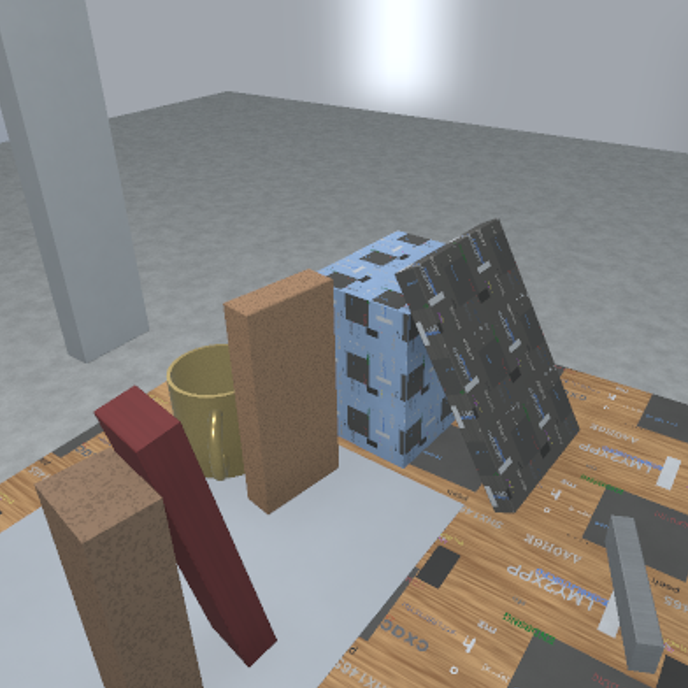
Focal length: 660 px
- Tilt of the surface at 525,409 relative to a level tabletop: 60°
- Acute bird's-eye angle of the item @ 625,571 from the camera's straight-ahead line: 12°
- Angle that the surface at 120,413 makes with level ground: 11°
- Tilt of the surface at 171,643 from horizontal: 90°
